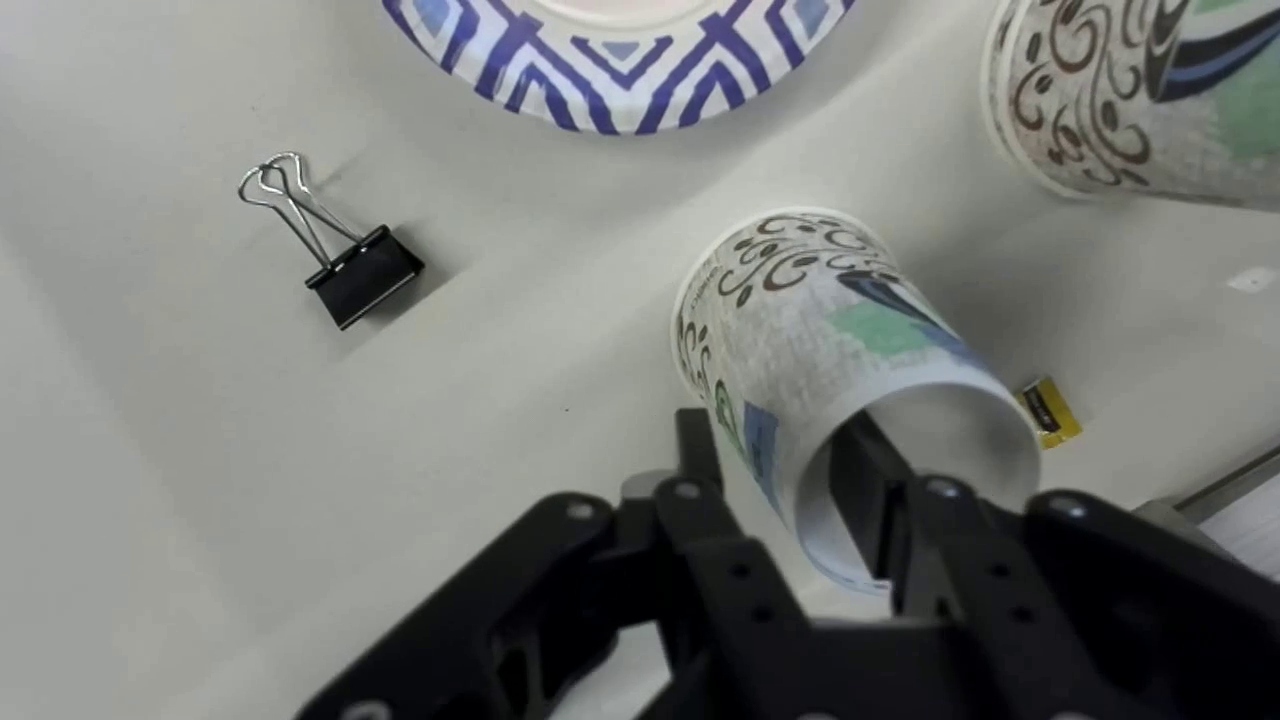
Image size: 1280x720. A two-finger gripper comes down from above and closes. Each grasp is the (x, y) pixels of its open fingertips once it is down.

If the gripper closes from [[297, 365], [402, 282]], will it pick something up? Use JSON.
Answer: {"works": false, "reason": "finger_hits_object"}

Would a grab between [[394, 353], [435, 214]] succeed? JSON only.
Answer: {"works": false, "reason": "slips"}

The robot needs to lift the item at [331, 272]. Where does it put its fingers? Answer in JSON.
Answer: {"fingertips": [[278, 286], [407, 193]]}

